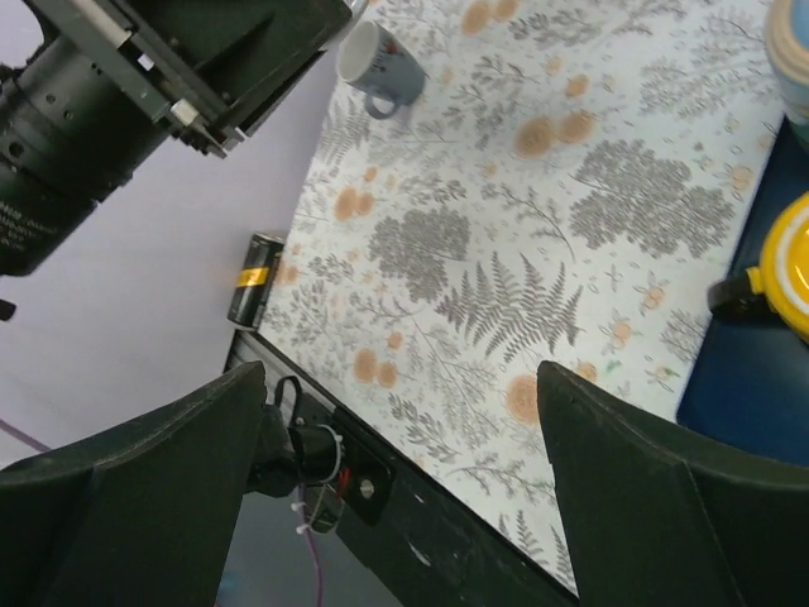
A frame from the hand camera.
To centre the yellow mug @ (774, 287) in a zoomed-in view, which direction should the image itself be dragged, left or right?
[1] left [2] right
1
Is the dark blue tray @ (746, 398) closer to the image's right edge than to its left edge?
[1] yes [2] no
1
